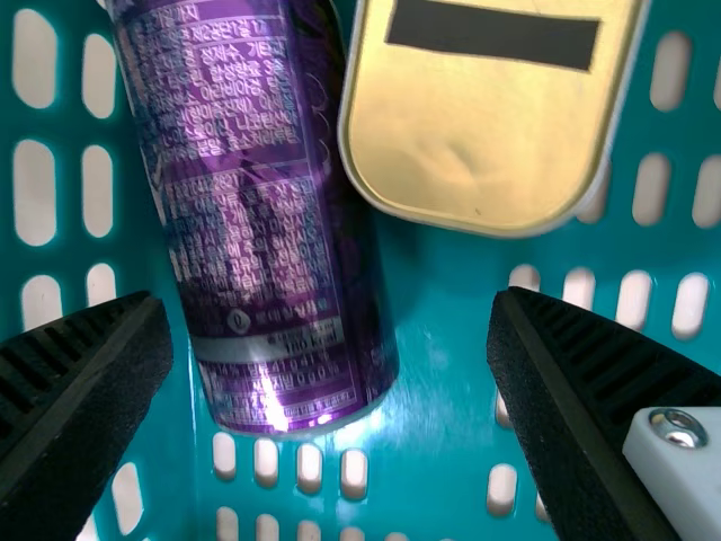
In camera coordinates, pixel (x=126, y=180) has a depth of 0.130 metres.
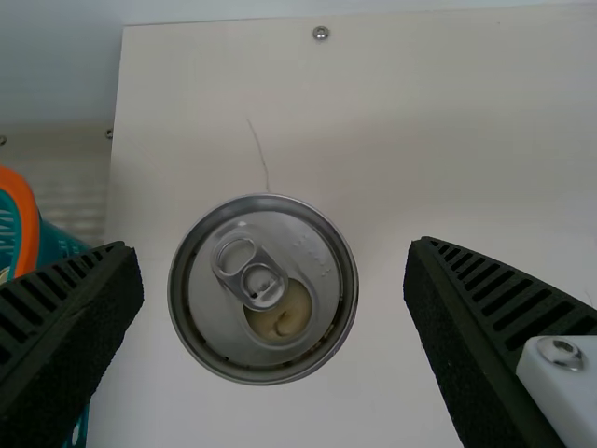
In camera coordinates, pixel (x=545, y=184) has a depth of 0.276 metres.
